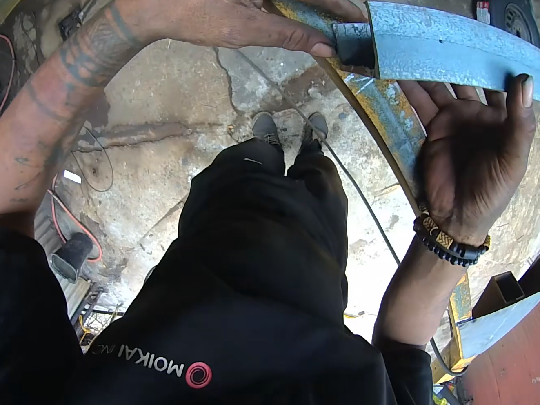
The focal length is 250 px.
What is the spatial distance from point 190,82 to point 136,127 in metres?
0.375

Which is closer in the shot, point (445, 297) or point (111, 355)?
point (111, 355)

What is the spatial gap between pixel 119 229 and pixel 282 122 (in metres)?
1.197

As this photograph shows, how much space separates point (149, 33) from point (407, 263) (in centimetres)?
29.5

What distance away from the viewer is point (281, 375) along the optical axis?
0.512 ft

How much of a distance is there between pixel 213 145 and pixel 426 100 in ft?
3.516

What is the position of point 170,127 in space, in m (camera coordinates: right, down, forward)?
(-0.466, -0.364, 1.094)

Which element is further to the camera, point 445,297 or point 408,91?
point 445,297

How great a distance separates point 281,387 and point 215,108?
1.097 metres

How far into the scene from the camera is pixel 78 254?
1.271 m

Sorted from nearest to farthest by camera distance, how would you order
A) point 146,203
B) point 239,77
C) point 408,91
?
point 408,91 → point 239,77 → point 146,203

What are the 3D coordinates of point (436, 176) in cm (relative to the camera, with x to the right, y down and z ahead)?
(12.9, -2.2, 16.3)

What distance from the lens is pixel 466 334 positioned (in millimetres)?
324

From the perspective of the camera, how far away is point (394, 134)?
177mm

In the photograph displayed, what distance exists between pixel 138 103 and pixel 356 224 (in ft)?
4.352

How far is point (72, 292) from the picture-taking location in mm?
1418

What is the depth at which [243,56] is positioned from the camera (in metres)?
0.922

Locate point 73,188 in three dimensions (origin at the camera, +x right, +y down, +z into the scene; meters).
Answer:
(-1.248, -0.109, 1.250)

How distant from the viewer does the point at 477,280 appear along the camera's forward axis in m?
1.562

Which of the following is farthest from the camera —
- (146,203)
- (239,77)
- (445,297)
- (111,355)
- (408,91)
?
(146,203)

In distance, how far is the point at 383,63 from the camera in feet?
0.283

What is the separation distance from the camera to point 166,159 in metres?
1.184
